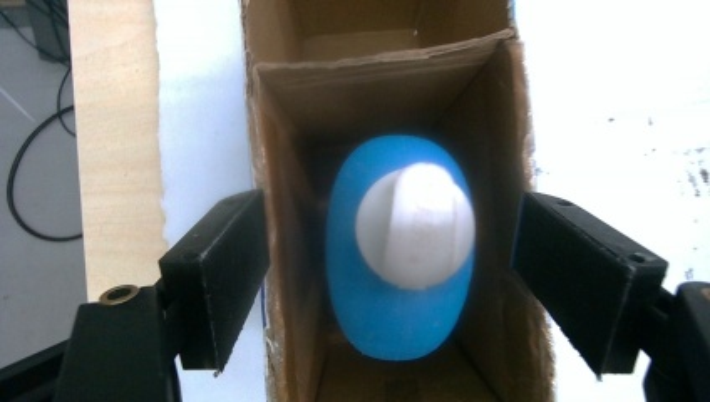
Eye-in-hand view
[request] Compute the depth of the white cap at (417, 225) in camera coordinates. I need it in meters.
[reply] 0.095 m
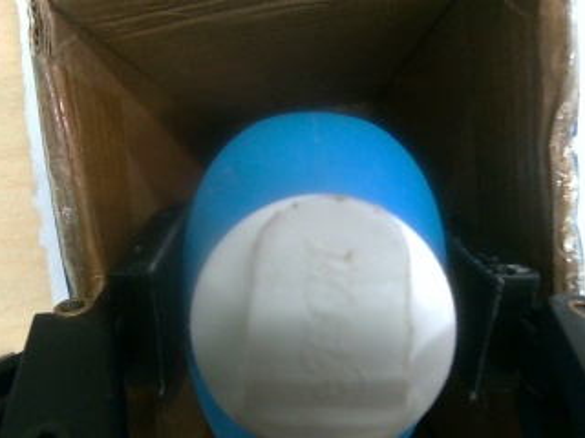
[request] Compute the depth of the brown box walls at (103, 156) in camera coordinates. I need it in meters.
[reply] 0.092 m
